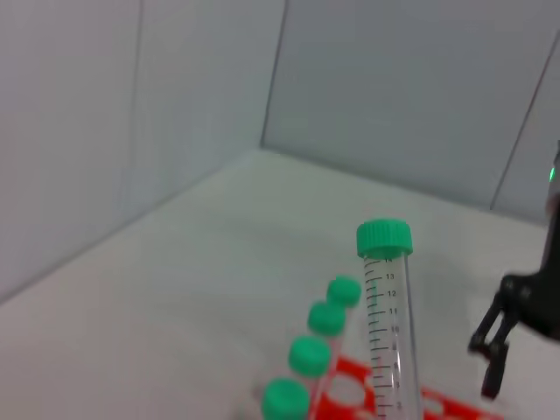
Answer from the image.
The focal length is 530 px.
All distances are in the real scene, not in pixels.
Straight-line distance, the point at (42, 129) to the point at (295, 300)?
Approx. 26.4 cm

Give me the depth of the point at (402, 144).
Approx. 82.7 cm

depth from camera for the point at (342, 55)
Approx. 81.0 cm

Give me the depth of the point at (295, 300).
Approx. 50.6 cm

